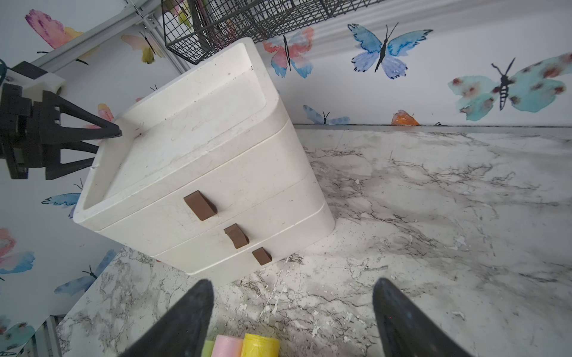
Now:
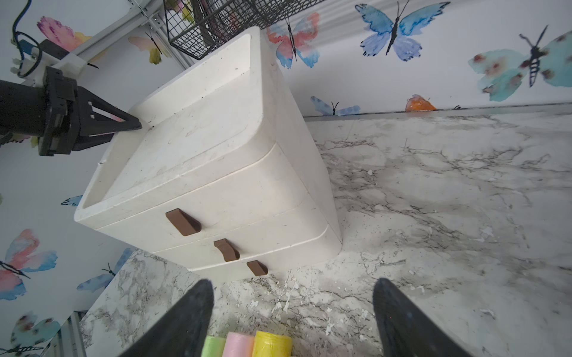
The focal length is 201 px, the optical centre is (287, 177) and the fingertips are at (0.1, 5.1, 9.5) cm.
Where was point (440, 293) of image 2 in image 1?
[417, 297]
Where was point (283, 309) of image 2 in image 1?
[271, 312]
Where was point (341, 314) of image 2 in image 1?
[327, 317]
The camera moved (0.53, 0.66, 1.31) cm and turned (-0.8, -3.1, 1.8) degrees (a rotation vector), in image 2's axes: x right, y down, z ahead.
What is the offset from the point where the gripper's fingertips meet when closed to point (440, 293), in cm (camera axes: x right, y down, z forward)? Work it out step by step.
Match in image 1: (417, 297)
Lens distortion: small
Without the rotation = (417, 297) rotated by (0.8, 3.1, -1.8) degrees = (436, 293)
Parallax in x = 436 − 440 = -4 px, too small to triangulate
Estimated depth ≈ 24.6 cm
Right of the camera ≈ 18.8 cm
Down from the camera ≈ 13.3 cm
Offset = (right, down, depth) − fingertips = (18.8, 13.3, 24.6) − (0.1, 5.1, 9.5) = (18.7, 8.2, 15.1) cm
If I closed now, would that point be between the fingertips? no
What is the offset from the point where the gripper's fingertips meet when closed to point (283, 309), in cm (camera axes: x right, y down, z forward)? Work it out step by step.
Match in image 1: (271, 312)
Lens distortion: small
Without the rotation = (271, 312) rotated by (0.8, 3.1, -1.8) degrees = (286, 308)
Parallax in x = 286 − 283 = 3 px, too small to triangulate
Estimated depth ≈ 31.6 cm
Right of the camera ≈ -0.7 cm
Down from the camera ≈ 19.5 cm
Offset = (right, down, depth) − fingertips = (-0.7, 19.5, 31.6) − (0.1, 5.1, 9.5) = (-0.8, 14.4, 22.1) cm
If I closed now, would that point be between the fingertips? no
